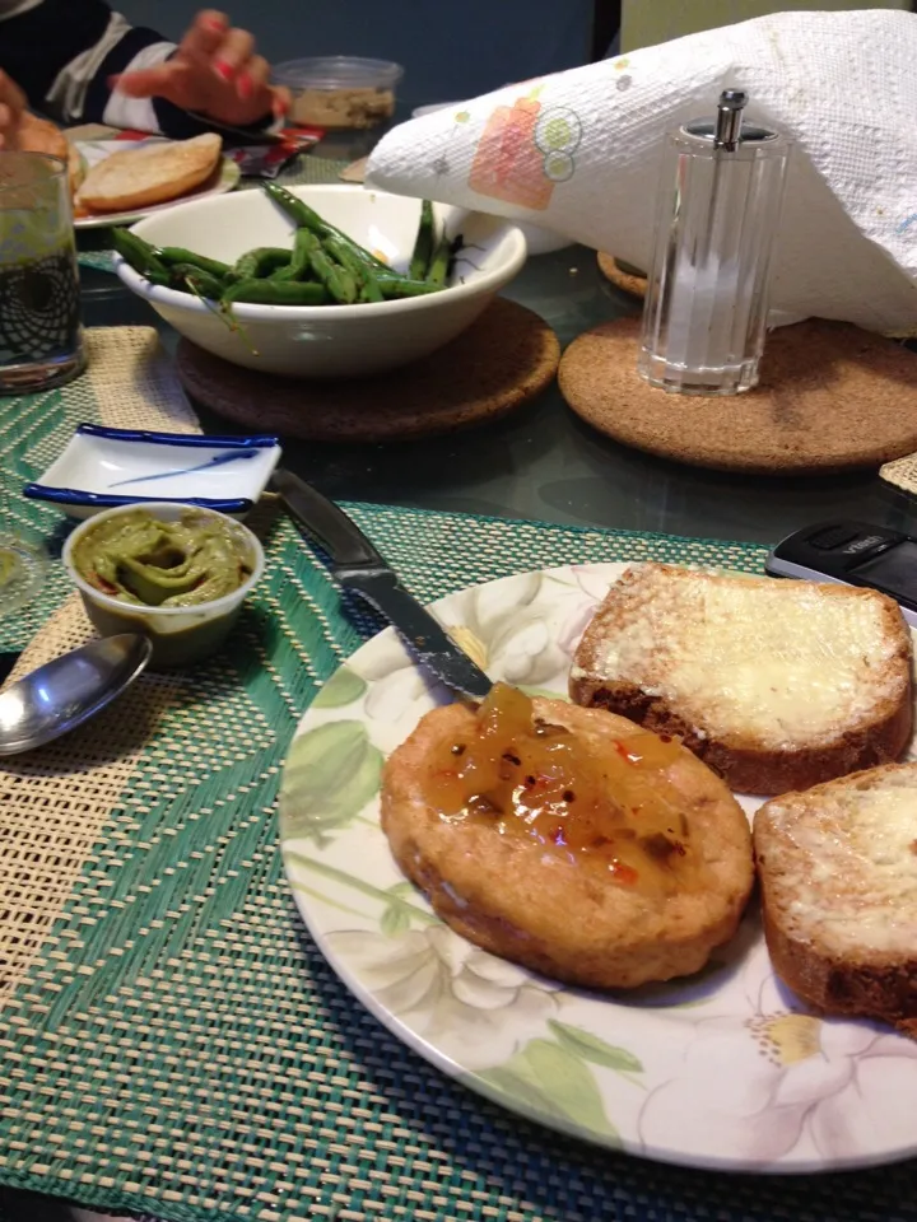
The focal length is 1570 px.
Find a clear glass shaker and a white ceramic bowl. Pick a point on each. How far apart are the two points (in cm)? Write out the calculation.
Clear glass shaker: at (713, 255), depth ≈ 67.1 cm
White ceramic bowl: at (330, 325), depth ≈ 62.5 cm
Offset in the image plane ≈ 16.5 cm
Depth offset = 67.1 - 62.5 = 4.6 cm
Straight-line distance = sqrt(offset in the image plane^2 + depth offset^2) = sqrt(16.5^2 + 4.6^2) = 17.1 cm
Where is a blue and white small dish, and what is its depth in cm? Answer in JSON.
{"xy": [156, 470], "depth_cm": 61.9}
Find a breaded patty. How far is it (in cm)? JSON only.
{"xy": [563, 880], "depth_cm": 43.2}
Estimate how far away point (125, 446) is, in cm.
62.5
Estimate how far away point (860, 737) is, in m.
0.482
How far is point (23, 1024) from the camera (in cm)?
44.2
